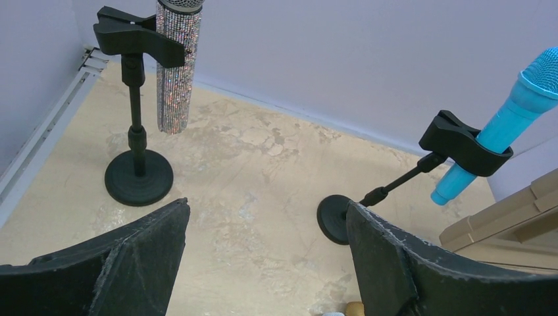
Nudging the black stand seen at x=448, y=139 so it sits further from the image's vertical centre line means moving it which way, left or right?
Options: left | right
right
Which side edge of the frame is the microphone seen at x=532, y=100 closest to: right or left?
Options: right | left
right
